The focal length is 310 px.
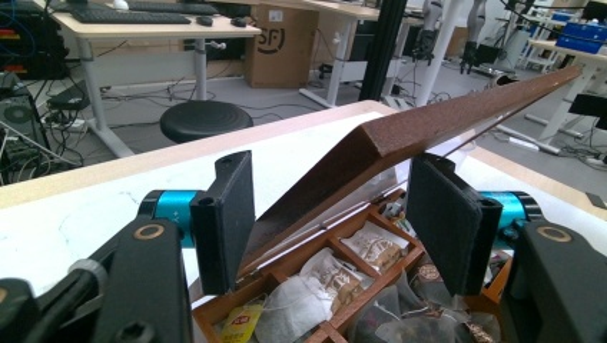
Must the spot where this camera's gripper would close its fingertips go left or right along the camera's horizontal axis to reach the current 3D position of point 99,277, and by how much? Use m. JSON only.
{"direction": "left", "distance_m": 0.054}

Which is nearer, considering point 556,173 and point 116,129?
point 116,129

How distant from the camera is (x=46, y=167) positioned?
1367mm

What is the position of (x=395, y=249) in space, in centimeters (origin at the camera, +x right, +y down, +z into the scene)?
(8.4, 7.1, 27.9)

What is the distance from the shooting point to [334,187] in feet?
0.263

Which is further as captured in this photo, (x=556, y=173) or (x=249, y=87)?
(x=249, y=87)

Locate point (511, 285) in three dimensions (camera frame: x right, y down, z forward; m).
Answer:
(0.048, 0.026, 0.070)

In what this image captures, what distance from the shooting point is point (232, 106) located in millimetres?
1196

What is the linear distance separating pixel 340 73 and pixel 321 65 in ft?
2.887

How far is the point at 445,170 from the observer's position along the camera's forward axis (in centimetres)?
8.6

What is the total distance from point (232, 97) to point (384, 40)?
1372 millimetres

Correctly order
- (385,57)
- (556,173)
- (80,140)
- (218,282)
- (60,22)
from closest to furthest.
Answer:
(218,282), (60,22), (385,57), (80,140), (556,173)

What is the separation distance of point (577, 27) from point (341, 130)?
8.013ft

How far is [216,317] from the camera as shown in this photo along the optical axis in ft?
0.678

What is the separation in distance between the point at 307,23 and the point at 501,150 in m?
1.784

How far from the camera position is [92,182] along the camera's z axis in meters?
0.372

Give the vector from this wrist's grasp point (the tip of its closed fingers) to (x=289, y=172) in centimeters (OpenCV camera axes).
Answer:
(-2.9, -0.4, 34.3)

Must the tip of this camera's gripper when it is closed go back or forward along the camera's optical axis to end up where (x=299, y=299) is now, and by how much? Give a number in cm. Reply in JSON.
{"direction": "forward", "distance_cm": 10.4}

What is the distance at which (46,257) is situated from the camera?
0.902 feet

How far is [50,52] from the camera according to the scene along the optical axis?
215.9 centimetres

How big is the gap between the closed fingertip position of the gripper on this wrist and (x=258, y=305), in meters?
0.144

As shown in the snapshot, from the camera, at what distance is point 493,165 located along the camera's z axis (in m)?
0.583

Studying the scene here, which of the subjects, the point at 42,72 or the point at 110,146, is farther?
the point at 42,72

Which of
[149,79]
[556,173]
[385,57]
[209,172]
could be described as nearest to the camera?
[209,172]

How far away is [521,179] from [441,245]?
591 mm

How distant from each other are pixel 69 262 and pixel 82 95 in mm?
2207

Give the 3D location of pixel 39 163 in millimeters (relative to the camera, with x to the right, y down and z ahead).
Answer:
(-1149, -29, 1343)
